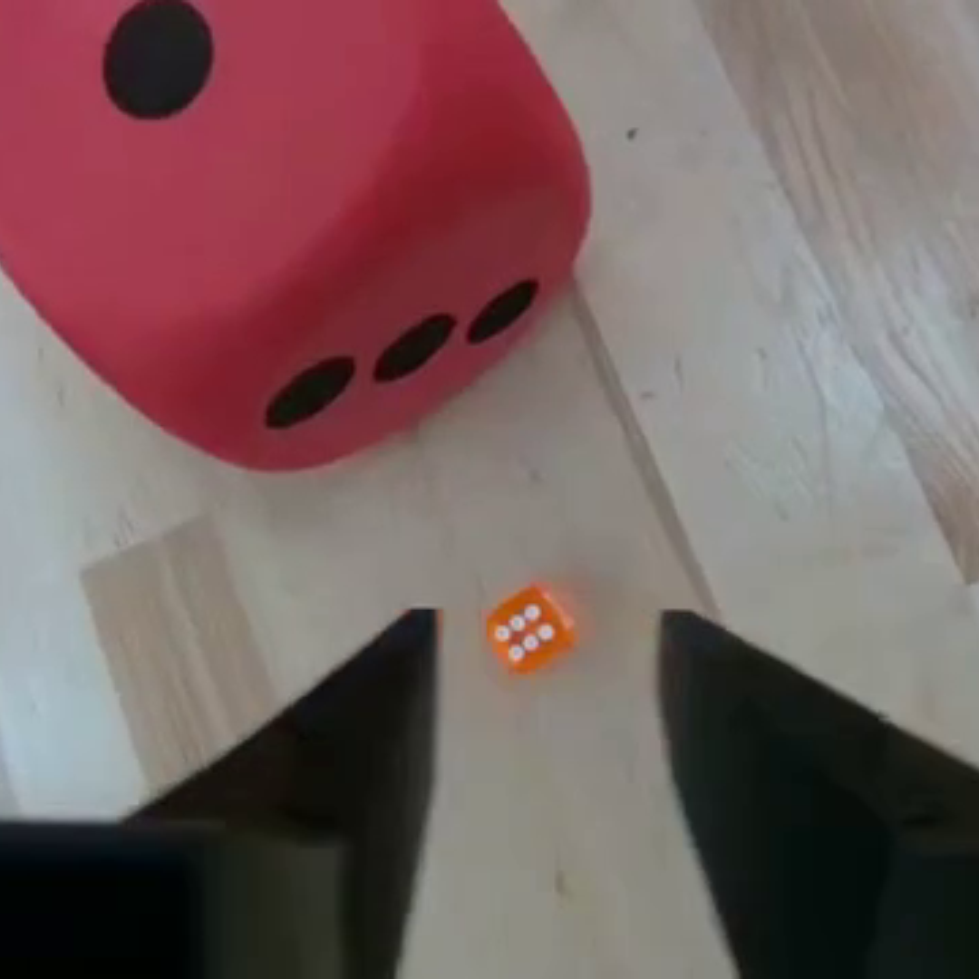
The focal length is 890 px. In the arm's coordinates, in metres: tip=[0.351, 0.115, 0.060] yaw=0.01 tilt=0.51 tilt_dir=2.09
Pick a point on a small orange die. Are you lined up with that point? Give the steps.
Small orange die: pixel (528, 624)
Where the gripper would land: (610, 613)
Error right in the image ≈ -0.016 m
Error up in the image ≈ -0.003 m
Image right, in the arm's axes = (cos(yaw), sin(yaw)) = (cos(0.01), sin(0.01)) = (1.000, 0.010)
Image up, in the arm's axes = (-sin(yaw), cos(yaw)) = (-0.010, 1.000)
Move = error right × image right + error up × image up = -0.016 × (1.000, 0.010) + (-0.003) × (-0.010, 1.000) = (-0.016, -0.003) m
Target = tip + move = (0.351, 0.115) + (-0.016, -0.003) = (0.335, 0.112) m
Distance to move = √((-0.016)² + (-0.003)²) = 0.016 m
Lined up (within 0.02 m)? 0.016 < 0.02, so yes
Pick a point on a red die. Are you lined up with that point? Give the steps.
Red die: pixel (267, 178)
Where the gripper would land: (610, 613)
Error right in the image ≈ -0.035 m
Error up in the image ≈ 0.059 m
Image right, in the arm's axes = (cos(yaw), sin(yaw)) = (cos(0.01), sin(0.01)) = (1.000, 0.010)
Image up, in the arm's axes = (-sin(yaw), cos(yaw)) = (-0.010, 1.000)
Move = error right × image right + error up × image up = -0.035 × (1.000, 0.010) + 0.059 × (-0.010, 1.000) = (-0.036, 0.059) m
Target = tip + move = (0.351, 0.115) + (-0.036, 0.059) = (0.315, 0.174) m
Distance to move = √((-0.036)² + 0.059²) = 0.069 m
Lined up (within 0.02 m)? 0.069 ≥ 0.02, so no
